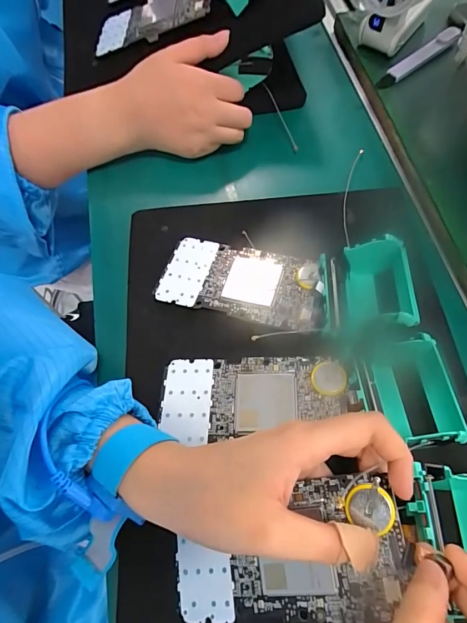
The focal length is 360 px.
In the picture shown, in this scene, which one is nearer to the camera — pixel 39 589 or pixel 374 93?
pixel 39 589

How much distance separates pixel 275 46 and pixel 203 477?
0.39m

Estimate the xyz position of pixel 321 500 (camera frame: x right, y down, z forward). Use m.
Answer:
(0.048, 0.103, 0.184)

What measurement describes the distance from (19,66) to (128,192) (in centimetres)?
17.8

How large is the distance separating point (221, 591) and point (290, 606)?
40 mm

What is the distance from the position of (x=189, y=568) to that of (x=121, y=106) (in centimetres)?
37.4

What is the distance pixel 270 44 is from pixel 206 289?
0.839 ft

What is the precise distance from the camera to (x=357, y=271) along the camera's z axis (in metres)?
0.27

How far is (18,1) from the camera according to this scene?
1.402 ft

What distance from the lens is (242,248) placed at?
0.995 ft

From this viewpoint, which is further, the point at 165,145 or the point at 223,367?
the point at 165,145

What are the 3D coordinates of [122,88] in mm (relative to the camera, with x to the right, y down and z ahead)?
(-98, -200, 346)

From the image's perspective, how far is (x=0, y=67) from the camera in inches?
15.34

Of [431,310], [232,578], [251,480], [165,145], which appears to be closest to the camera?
[251,480]

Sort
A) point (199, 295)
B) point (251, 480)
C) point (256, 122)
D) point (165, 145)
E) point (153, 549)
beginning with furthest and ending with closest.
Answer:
point (256, 122)
point (165, 145)
point (199, 295)
point (153, 549)
point (251, 480)

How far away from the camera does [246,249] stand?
30.1cm

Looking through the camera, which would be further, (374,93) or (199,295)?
(374,93)

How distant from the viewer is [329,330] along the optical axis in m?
0.25

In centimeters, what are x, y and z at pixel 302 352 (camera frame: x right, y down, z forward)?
(5.1, 3.0, 25.1)

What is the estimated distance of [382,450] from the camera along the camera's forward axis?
163 mm

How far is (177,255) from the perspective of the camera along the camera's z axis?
30.6 cm

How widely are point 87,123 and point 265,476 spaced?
349 millimetres

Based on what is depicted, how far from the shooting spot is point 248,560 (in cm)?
19.0
